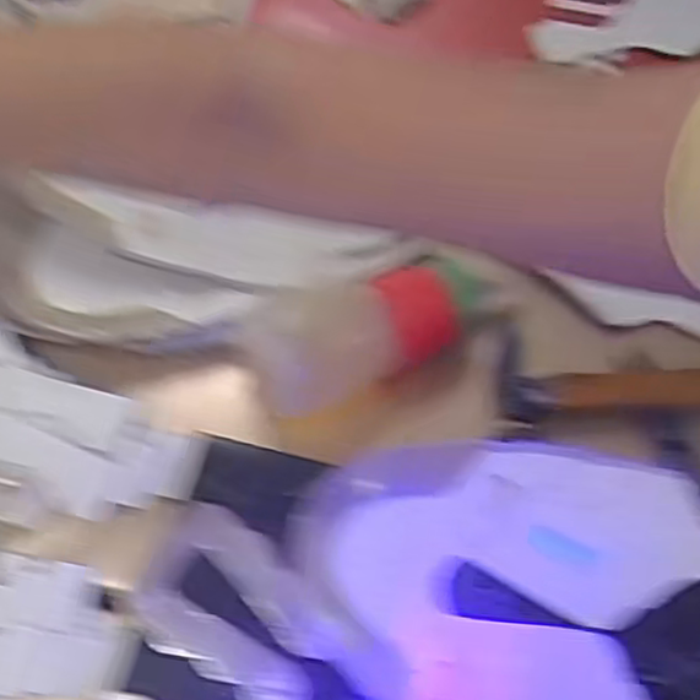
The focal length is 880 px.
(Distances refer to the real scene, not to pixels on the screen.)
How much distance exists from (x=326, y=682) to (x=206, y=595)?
70mm

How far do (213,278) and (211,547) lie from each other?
15.8 cm

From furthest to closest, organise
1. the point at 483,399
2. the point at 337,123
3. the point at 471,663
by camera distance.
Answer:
1. the point at 483,399
2. the point at 471,663
3. the point at 337,123

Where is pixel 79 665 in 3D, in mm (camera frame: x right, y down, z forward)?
(-133, 155, 426)

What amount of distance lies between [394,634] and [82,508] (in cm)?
17.6

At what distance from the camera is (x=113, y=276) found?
0.494 metres

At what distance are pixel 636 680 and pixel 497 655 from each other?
0.065 meters

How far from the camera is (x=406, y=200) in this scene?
307 mm

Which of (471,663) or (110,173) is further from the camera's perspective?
(471,663)

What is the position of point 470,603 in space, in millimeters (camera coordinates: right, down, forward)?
(58, 123, 425)

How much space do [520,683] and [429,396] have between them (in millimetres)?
159

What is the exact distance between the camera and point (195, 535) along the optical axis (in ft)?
1.420

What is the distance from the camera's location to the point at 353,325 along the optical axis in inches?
18.24

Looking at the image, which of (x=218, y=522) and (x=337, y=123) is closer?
(x=337, y=123)

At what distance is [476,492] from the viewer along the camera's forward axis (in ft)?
1.460

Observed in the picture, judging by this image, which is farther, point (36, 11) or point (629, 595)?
point (36, 11)

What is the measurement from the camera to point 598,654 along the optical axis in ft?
1.362

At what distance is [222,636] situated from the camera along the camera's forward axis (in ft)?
1.355

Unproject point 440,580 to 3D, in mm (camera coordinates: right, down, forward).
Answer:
(44, 113, 430)

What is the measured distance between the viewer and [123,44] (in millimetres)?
303

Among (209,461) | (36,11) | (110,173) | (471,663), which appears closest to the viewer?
(110,173)

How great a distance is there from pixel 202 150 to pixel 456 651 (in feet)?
0.837

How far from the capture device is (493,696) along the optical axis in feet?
1.321
